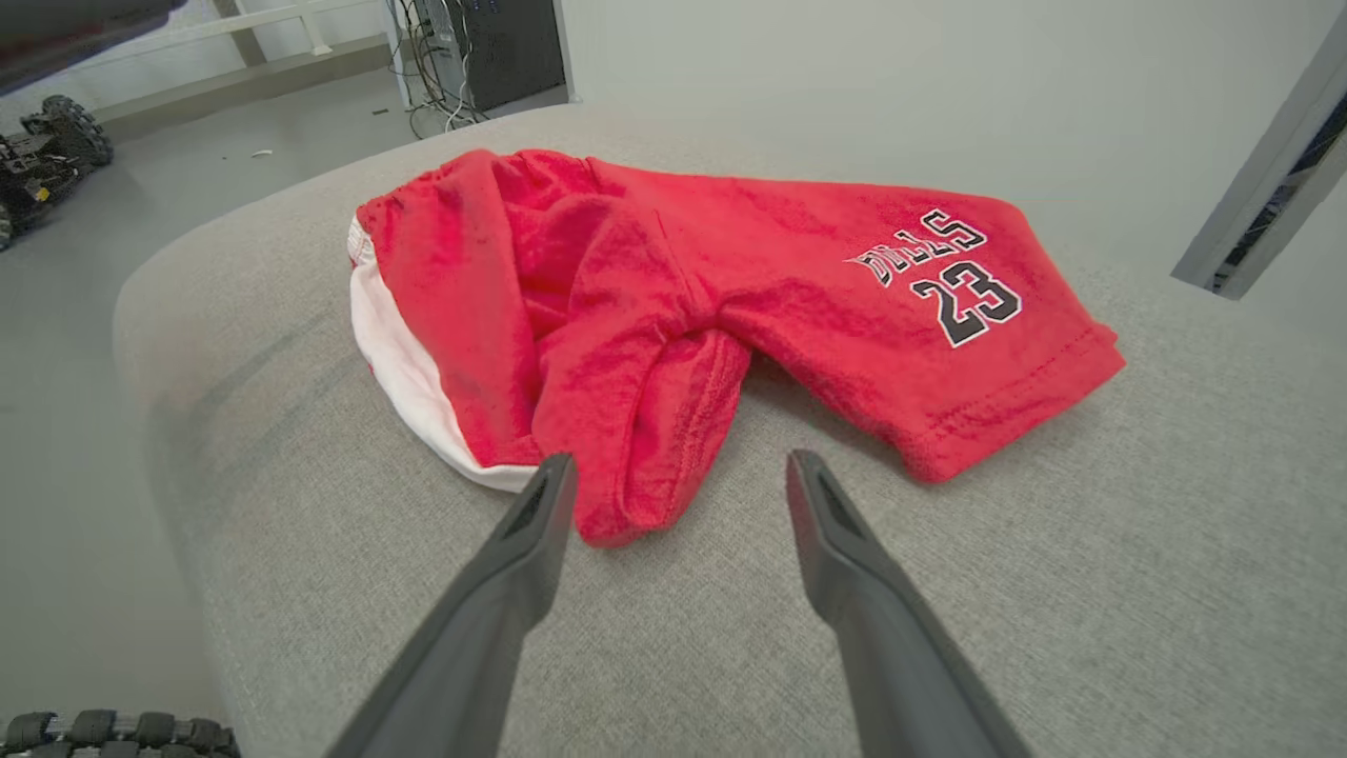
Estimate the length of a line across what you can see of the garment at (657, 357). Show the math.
True size ~ 28.8 cm
Edges: (351, 325), (1079, 401)
Size in the image = sqrt((1079 - 351)**2 + (401 - 325)**2) = 732 px
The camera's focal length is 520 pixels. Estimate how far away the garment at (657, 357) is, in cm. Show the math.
Distance = focal length * true size / size in the image = 520 * 28.8 / 732 = 20.5 cm
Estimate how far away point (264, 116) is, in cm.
150.7
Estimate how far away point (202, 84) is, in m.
1.51
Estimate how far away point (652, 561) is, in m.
0.17
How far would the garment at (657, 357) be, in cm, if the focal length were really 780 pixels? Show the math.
Distance = focal length * true size / size in the image = 780 * 28.8 / 732 = 30.7 cm
